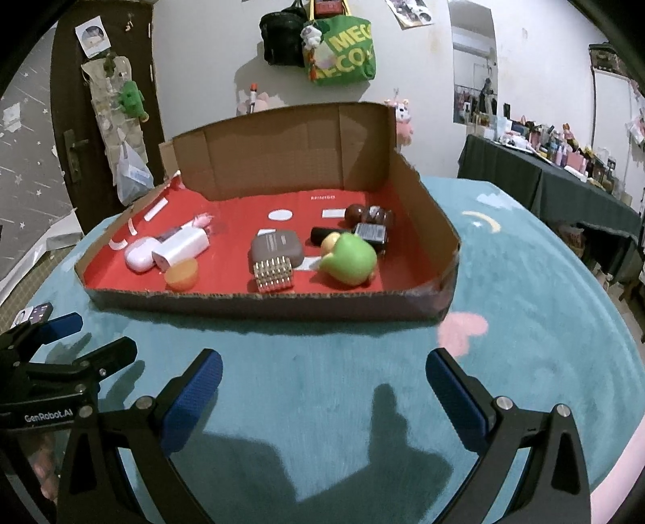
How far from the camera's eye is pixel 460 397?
2.83 inches

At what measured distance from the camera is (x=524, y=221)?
0.288m

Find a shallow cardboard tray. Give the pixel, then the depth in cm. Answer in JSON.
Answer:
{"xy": [258, 300], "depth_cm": 15.0}

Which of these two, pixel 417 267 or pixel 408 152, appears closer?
pixel 417 267

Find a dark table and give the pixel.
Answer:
[544,177]

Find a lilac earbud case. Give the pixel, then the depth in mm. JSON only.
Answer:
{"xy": [139, 256], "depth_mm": 227}

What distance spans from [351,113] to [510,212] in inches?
11.68

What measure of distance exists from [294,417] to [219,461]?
0.179ft

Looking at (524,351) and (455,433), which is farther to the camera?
(524,351)

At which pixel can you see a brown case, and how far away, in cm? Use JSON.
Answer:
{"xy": [278, 246], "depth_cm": 22.3}

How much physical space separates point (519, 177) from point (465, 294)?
0.913 meters

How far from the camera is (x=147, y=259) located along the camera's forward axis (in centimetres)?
23.4

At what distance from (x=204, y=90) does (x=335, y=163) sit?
1.320 metres

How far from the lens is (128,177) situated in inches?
32.73

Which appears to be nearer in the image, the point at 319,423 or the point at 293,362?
the point at 319,423

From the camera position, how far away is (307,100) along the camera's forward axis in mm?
1048

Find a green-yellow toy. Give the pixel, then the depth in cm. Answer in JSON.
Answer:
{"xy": [349, 258], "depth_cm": 18.6}

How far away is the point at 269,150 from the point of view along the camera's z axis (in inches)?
12.99

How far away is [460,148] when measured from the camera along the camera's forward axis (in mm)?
1122

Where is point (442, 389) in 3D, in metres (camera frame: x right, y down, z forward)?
(0.050, 0.046, 0.087)

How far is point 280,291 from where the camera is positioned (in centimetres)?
20.3

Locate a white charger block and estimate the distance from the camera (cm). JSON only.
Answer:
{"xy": [182, 248], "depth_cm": 23.2}

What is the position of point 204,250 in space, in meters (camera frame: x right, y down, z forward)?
(-0.139, -0.034, 0.263)
